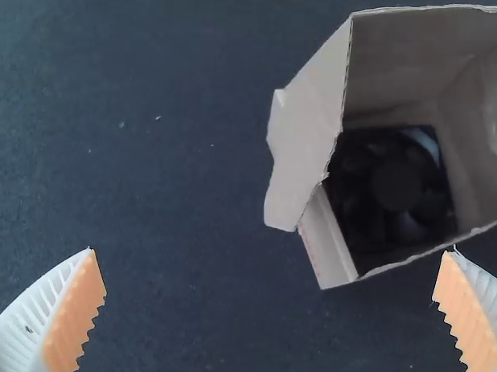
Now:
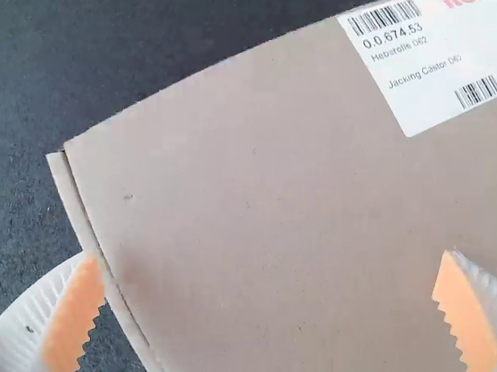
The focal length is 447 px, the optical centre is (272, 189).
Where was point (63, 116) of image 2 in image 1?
[232, 93]
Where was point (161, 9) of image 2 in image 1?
[304, 51]
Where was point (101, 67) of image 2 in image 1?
[263, 73]
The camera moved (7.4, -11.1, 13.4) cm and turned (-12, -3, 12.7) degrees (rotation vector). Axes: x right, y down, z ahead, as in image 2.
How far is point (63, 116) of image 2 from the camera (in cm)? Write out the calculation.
In image 1: (232, 93)
Lens distortion: too large to triangulate
Depth by eye ~ 21.6 cm
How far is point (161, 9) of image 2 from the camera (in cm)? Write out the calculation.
In image 1: (304, 51)
Lens distortion: too large to triangulate
Depth by eye ~ 22.4 cm
